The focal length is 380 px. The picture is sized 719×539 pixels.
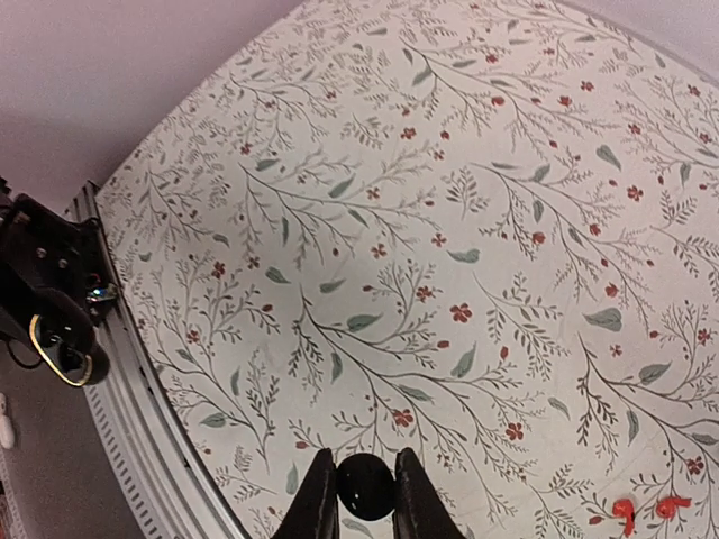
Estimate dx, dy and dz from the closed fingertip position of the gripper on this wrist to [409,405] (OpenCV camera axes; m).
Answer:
(0.037, 0.056, 0.194)

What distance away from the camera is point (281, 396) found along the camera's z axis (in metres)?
0.322

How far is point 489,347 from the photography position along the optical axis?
0.285 metres

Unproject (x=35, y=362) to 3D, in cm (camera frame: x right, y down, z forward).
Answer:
(-53.4, 15.5, 45.8)

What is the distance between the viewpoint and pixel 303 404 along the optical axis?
313 millimetres

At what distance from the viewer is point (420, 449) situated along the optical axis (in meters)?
0.272

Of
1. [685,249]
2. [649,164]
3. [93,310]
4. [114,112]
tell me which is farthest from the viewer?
[114,112]

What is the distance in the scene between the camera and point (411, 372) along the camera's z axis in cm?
29.7

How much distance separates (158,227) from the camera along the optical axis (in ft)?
1.498

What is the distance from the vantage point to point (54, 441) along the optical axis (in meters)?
0.393

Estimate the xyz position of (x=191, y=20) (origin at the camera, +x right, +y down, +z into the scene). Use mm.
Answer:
(-293, -426, 523)

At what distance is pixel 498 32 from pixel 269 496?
0.576 m

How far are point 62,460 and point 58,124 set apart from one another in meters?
0.531

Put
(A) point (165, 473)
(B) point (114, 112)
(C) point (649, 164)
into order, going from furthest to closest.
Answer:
(B) point (114, 112) > (A) point (165, 473) > (C) point (649, 164)

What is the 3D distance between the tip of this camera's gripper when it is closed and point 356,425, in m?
0.214

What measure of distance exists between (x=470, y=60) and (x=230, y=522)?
0.557m

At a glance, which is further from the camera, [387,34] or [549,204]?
[387,34]

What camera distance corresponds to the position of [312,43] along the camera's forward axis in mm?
504

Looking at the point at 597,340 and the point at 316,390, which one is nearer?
the point at 597,340

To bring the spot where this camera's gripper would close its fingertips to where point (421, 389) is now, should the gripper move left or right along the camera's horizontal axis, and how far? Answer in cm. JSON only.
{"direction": "right", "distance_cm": 4.6}

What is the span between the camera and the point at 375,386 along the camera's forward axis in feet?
0.987

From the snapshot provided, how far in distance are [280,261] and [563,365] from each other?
274mm

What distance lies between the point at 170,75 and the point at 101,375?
60.0 cm

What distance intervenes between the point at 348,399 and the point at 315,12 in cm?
59.0

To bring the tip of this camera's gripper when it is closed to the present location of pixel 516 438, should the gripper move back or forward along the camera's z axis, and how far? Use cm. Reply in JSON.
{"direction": "forward", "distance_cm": 15.9}

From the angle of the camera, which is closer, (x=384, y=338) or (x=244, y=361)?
(x=384, y=338)

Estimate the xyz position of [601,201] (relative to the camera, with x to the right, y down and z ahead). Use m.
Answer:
(0.215, -0.059, 0.294)
